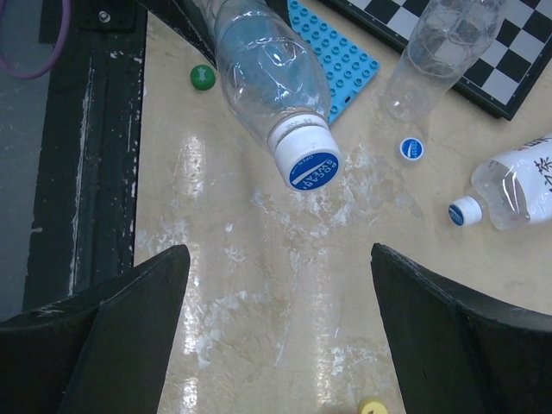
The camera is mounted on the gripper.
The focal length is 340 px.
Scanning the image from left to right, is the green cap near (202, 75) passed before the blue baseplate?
yes

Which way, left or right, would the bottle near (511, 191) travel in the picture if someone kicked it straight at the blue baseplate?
left

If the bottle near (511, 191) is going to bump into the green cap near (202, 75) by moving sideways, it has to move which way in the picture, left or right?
left

